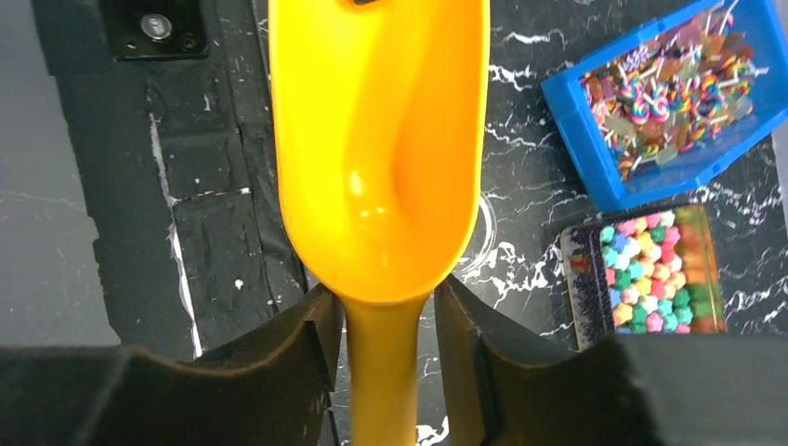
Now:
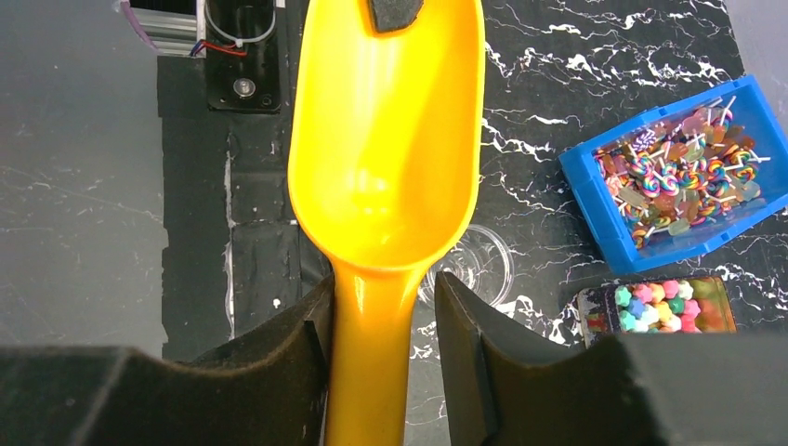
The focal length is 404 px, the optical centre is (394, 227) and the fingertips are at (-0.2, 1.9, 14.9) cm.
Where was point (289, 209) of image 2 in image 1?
[238, 176]
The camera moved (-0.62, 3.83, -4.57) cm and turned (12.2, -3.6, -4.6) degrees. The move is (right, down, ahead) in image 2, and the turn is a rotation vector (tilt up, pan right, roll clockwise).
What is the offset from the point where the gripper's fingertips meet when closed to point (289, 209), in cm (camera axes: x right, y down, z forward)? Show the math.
Same point in image 1: (238, 176)
Lens distortion: small
Without the rotation = (238, 176) rotated by (-12.2, 3.6, 4.6) degrees = (269, 251)
Disparity in y = 251 - 209 = 42 px
Pixels from centre = 251 - 227 = 24 px
Depth = (focal length * move down - pixels from centre * move ahead) / disparity = (404 * 3.83 - 24 * (-4.57)) / 42 = (1547.32 - (-109.68)) / 42 = 1657 / 42 = 39.5 cm
Right of the camera = (x - centre x) * depth / focal length = (289 - 394) * 39.5 / 404 = -10.3 cm
Down from the camera = (y - centre y) * depth / focal length = (209 - 227) * 39.5 / 404 = -1.8 cm
Offset = (right, down, depth) - fingertips = (-10.3, -1.8, 39.5) - (-0.2, 1.9, 14.9) = (-10.1, -3.7, 24.6) cm
Would closing now pinch that exact spot? no
